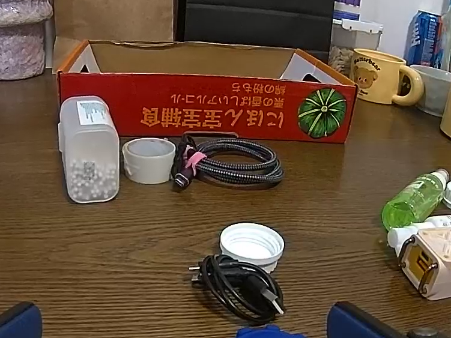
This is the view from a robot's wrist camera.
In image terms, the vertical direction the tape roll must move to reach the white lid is down.
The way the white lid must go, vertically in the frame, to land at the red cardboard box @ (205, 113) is up.
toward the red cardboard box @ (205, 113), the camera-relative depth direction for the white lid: farther
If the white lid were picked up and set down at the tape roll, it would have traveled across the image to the left.
